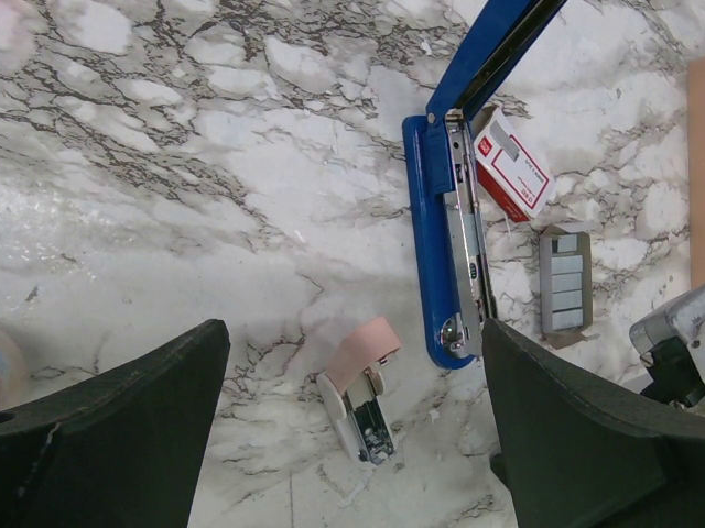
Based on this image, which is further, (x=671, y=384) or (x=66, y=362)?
(x=66, y=362)

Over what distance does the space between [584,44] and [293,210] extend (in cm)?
26.5

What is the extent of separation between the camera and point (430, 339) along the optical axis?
281mm

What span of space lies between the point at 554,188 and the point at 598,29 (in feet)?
0.446

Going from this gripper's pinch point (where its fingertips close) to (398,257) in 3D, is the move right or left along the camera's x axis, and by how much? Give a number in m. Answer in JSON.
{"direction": "right", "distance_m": 0.026}

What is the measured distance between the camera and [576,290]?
33.5 cm

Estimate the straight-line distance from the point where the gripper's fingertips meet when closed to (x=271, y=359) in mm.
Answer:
107

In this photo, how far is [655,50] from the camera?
15.32 inches

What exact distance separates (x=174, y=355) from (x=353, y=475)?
18.5cm

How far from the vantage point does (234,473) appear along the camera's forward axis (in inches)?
9.28

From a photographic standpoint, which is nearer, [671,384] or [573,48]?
[671,384]

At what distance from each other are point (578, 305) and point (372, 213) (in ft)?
0.578

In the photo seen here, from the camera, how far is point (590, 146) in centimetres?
35.2

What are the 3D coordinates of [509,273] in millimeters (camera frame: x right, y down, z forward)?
(106, 6, 315)

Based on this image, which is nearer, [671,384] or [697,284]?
[671,384]

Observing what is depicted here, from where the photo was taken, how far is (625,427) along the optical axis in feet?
0.214

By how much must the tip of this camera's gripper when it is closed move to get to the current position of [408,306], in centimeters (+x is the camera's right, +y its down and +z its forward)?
(3.3, 0.4, 13.1)

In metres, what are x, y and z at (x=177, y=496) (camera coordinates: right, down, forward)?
(-0.040, 0.054, 0.112)

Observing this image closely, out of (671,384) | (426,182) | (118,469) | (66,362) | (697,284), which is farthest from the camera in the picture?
(697,284)

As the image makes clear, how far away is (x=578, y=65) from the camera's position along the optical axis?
1.135ft

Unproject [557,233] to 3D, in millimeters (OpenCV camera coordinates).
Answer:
(143, -21, 324)

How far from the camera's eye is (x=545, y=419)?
0.093m

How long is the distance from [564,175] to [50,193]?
0.313 meters

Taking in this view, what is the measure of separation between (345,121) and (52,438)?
222mm

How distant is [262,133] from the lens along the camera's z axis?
242 mm

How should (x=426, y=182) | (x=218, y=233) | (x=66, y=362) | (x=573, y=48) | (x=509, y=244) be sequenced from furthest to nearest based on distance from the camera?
(x=573, y=48)
(x=509, y=244)
(x=426, y=182)
(x=218, y=233)
(x=66, y=362)

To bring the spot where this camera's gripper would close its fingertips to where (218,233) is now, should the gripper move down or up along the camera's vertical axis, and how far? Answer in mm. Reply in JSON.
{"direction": "up", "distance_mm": 35}
